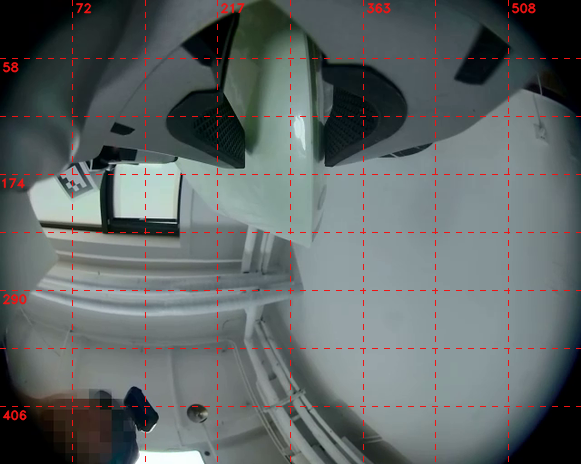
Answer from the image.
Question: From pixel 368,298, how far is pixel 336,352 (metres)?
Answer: 0.579m

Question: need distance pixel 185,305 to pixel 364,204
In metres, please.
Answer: 1.415m

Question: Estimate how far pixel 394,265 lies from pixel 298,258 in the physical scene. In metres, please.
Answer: 0.906m

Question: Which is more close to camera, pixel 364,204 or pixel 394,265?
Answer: Pixel 394,265

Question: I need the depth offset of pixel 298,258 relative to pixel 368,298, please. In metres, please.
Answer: 0.644m

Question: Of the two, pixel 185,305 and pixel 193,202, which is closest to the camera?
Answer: Pixel 185,305

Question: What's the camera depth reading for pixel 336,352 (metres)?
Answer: 0.877m

